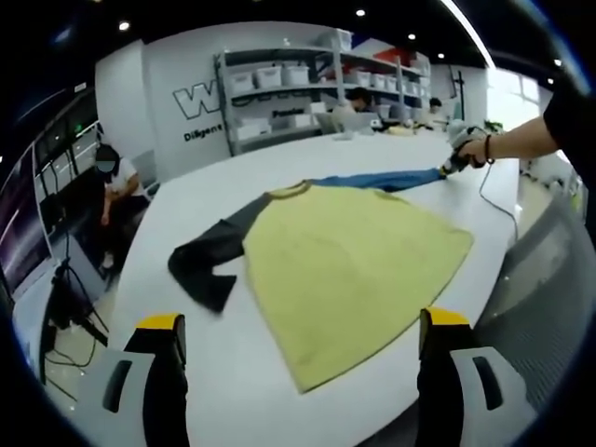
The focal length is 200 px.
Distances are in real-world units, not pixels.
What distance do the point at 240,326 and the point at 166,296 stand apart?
15.3cm

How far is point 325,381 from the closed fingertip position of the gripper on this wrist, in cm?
10.8

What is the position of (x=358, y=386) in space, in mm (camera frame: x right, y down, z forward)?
(53, 156, 135)

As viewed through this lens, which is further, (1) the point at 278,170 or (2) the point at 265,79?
(2) the point at 265,79

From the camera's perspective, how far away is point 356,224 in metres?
0.354

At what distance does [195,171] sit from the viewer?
92.9 centimetres

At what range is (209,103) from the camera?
2.040m

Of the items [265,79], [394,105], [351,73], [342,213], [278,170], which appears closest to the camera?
[342,213]

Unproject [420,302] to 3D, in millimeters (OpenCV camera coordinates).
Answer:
(147, 99, 199)

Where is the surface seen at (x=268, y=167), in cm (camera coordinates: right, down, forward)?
(-13.1, -21.7, 74.7)

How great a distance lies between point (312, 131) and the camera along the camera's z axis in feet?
9.198

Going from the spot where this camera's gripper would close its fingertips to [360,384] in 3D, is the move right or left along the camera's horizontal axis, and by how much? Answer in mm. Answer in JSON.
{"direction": "right", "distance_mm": 59}

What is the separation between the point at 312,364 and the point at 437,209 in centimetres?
39.1

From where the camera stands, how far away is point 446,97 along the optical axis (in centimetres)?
344.0

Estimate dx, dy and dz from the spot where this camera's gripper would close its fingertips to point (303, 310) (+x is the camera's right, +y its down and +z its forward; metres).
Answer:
(0.004, 0.055, 0.097)

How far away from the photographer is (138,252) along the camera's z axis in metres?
0.363

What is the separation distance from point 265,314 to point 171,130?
2692 mm

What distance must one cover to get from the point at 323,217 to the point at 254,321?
0.239 m

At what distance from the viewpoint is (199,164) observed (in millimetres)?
2323

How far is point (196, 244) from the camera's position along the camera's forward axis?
32.6 cm

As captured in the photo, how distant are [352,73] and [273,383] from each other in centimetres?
344.4

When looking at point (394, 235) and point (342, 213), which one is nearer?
point (394, 235)

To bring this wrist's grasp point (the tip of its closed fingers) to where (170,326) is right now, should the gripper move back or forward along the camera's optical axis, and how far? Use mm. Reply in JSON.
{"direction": "back", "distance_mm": 53}

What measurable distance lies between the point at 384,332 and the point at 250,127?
2281 millimetres

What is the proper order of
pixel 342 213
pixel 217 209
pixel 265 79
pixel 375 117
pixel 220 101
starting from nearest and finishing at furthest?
pixel 342 213 < pixel 217 209 < pixel 375 117 < pixel 265 79 < pixel 220 101

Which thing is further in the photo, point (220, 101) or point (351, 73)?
point (351, 73)

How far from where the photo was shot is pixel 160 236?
0.415 metres
